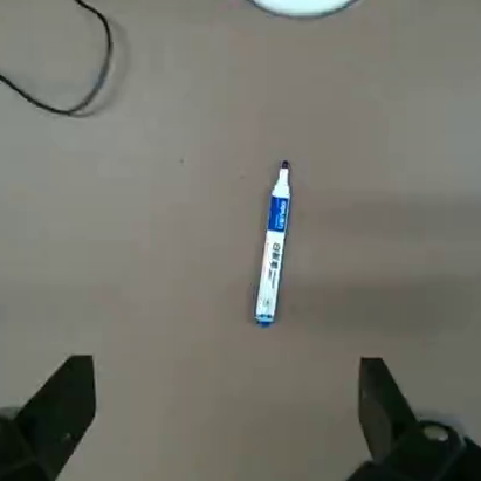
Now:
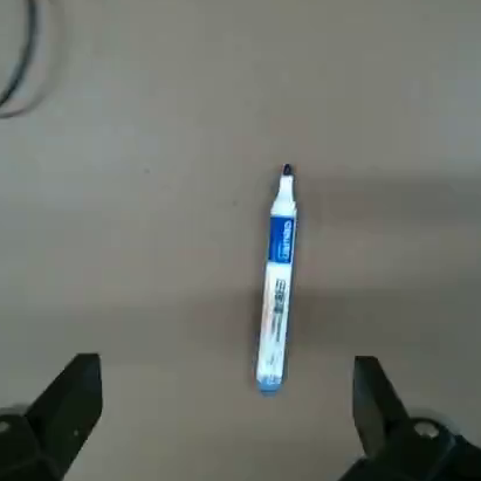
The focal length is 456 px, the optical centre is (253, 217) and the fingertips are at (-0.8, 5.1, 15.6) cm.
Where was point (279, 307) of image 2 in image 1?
[274, 263]
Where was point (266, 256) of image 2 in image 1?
[266, 226]
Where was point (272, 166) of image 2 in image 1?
[274, 162]
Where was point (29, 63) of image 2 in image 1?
[105, 78]
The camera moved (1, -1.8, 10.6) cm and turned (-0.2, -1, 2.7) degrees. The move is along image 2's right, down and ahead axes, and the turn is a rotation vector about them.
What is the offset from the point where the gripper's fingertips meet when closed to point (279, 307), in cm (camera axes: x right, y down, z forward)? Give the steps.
Match in image 1: (274, 263)
Lens distortion: small
With the camera's turn undone = (274, 263) rotated by (0.2, 1, -2.7) degrees = (284, 260)
Shift in y = 260 - 307 = -47 px
Pixels from centre = 260 - 217 = 43 px
Depth = (focal length · move down - pixels from centre · move ahead) / shift = (456 · (-1.8) - 43 · 10.6) / (-47) = (-820.8 - 455.8) / (-47) = -1276.6 / (-47) = 27.2 cm
Right of the camera = (x - centre x) · depth / focal length = (279 - 253) · 27.2 / 456 = 1.6 cm
Down from the camera = (y - centre y) · depth / focal length = (307 - 217) · 27.2 / 456 = 5.4 cm
From the fingertips = (right, down, depth) - fingertips = (1.6, 5.4, 27.2) - (-0.8, 5.1, 15.6) = (2.4, 0.3, 11.6) cm
Is that point where the fingertips would close? no
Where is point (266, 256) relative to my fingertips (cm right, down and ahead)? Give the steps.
Match in image 1: (266, 226)
Lens distortion: small
With the camera's turn undone = (266, 226) rotated by (0.2, 1, -2.7) degrees = (274, 224)
Shift in y = 224 - 256 = -32 px
Pixels from centre = 224 - 217 = 7 px
Depth = (focal length · move down - pixels from centre · move ahead) / shift = (456 · (-1.8) - 7 · 10.6) / (-32) = (-820.8 - 74.2) / (-32) = -895 / (-32) = 28.0 cm
Right of the camera = (x - centre x) · depth / focal length = (266 - 253) · 28.0 / 456 = 0.8 cm
Down from the camera = (y - centre y) · depth / focal length = (256 - 217) · 28.0 / 456 = 2.4 cm
From the fingertips = (right, down, depth) - fingertips = (0.8, 2.4, 28.0) - (-0.8, 5.1, 15.6) = (1.6, -2.7, 12.4) cm
Is that point where the fingertips would close? no
